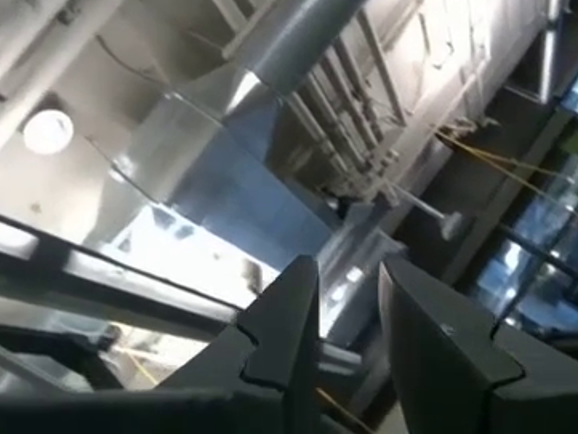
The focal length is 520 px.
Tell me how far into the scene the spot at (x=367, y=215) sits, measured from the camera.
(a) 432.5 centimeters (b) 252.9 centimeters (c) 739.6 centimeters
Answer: a
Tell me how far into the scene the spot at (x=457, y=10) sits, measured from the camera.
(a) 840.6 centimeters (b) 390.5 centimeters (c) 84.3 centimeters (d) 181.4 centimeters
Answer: b
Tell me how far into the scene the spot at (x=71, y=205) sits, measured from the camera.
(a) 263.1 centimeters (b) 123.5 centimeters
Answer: a
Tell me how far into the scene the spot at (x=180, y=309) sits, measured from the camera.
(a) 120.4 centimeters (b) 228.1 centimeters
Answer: b
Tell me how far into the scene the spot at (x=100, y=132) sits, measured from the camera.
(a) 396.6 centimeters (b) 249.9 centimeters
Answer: b
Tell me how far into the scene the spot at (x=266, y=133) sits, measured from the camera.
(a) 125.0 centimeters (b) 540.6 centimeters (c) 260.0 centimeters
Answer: c
